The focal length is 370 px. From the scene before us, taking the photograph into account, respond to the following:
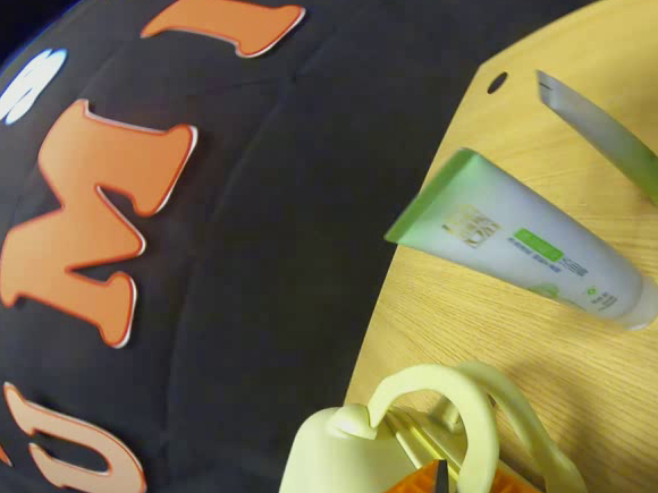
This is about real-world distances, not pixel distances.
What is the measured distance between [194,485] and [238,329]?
407 millimetres

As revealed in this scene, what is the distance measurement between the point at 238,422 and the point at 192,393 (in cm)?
10.5

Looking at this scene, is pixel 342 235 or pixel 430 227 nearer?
pixel 430 227

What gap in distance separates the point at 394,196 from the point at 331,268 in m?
0.173

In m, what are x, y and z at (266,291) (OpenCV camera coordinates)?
(-0.107, 0.080, 0.599)

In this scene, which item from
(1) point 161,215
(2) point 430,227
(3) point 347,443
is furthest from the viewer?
(1) point 161,215

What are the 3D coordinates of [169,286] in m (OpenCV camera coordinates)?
(-0.274, 0.059, 0.571)

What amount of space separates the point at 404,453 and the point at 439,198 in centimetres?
13.9

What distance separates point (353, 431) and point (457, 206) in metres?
0.142

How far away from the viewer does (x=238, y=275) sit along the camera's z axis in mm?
594

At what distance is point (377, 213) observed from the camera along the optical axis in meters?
0.615

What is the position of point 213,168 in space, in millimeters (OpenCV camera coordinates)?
(-200, -150, 578)

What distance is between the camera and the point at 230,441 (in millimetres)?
582

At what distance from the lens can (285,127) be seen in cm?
59.9

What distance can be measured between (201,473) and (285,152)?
689 millimetres

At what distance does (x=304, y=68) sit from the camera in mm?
565

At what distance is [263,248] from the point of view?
1.962ft

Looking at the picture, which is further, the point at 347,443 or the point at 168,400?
the point at 168,400

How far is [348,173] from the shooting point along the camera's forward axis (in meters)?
0.609

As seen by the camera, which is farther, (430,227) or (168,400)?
(168,400)

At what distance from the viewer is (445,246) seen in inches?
4.88

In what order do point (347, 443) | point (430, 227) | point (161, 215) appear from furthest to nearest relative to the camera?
point (161, 215), point (347, 443), point (430, 227)

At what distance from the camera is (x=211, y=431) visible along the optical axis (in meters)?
0.577
